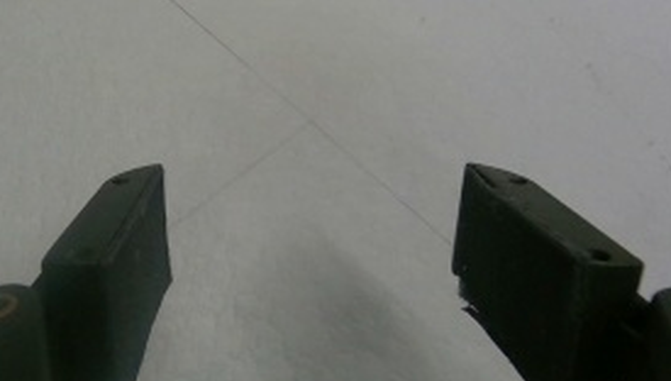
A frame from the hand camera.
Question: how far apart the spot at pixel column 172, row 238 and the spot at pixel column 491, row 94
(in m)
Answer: roughly 0.111m

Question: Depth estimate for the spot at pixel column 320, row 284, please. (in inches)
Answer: roughly 5.4in

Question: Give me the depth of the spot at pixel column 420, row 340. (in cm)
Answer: roughly 13.5cm

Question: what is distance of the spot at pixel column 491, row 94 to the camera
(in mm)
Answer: roughly 178mm

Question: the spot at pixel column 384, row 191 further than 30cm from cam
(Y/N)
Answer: N

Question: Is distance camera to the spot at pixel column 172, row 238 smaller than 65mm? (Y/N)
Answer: N

